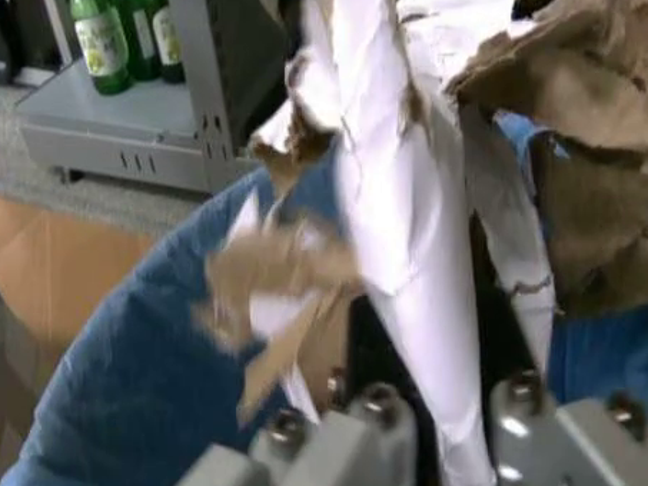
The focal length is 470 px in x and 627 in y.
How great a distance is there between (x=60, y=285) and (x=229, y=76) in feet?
1.25

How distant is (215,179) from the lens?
85.0 cm

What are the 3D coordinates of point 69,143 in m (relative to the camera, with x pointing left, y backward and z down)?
(0.486, -0.951, -0.142)

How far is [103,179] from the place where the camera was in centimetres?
98.5

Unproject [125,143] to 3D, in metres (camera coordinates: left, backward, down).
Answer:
(0.357, -0.887, -0.133)

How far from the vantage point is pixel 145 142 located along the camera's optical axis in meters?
0.87

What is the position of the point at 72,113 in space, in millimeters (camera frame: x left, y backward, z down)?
(482, -955, -186)

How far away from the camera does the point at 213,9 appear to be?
72.2 centimetres

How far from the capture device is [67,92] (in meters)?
1.02

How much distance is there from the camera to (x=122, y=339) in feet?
0.68

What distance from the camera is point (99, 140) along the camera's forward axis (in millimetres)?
909

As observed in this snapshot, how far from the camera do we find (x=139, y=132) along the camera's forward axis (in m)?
0.88

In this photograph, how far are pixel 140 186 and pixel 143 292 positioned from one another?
800mm

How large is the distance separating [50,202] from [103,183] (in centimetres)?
9.9

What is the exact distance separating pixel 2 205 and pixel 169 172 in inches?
14.48

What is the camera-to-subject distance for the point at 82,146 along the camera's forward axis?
3.078ft

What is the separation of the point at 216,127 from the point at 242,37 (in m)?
0.12

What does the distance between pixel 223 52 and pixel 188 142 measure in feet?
0.50
